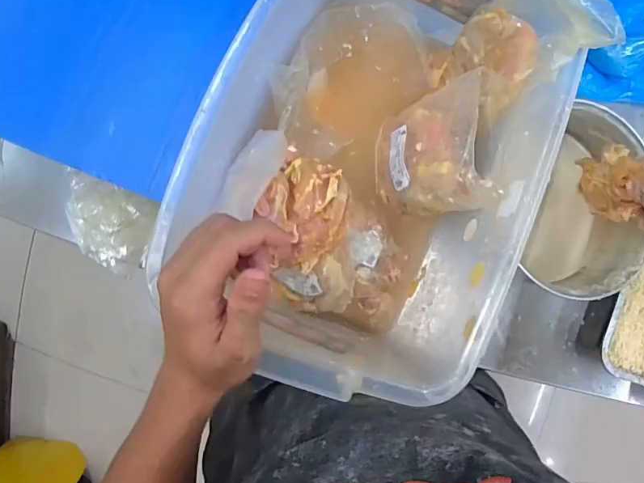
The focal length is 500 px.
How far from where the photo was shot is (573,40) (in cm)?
37.9

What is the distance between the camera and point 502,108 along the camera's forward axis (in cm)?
46.4

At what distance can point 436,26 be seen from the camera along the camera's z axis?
0.58 m

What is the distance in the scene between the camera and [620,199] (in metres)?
0.47

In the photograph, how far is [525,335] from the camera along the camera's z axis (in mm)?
621

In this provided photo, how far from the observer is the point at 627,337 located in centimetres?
58.7

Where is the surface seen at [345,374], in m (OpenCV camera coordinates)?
(0.017, 0.105, 0.390)

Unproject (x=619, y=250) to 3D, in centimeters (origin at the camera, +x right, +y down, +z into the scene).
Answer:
(38.1, 0.7, 56.4)

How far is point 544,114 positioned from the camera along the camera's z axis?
414mm

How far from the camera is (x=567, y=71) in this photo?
15.76 inches

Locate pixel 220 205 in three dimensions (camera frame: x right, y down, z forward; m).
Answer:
(-0.095, -0.034, 0.460)

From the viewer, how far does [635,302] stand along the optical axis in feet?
1.93
